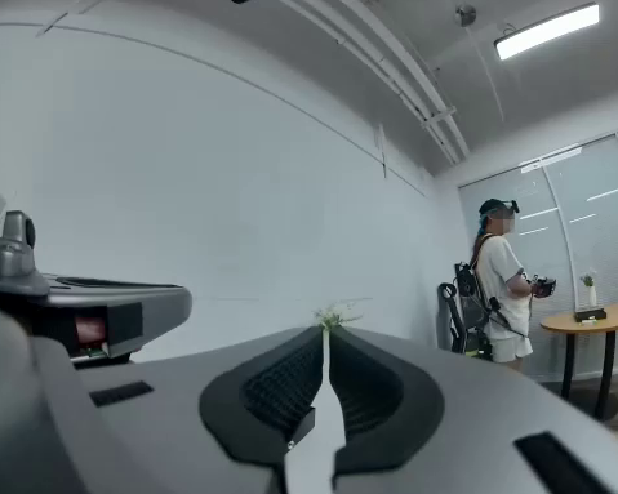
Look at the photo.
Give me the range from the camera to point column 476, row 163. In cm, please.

Point column 476, row 163 sits about 186.6 cm away.

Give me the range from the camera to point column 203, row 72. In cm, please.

Point column 203, row 72 sits about 68.5 cm away.

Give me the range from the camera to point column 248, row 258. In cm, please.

Point column 248, row 258 sits about 71.4 cm away.

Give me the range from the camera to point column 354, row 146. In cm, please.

Point column 354, row 146 sits about 128.7 cm away.

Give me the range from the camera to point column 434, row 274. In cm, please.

Point column 434, row 274 sits about 172.8 cm away.

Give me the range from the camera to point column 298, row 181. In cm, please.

Point column 298, row 181 sits about 92.3 cm away.

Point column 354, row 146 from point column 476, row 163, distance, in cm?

~195.0 cm

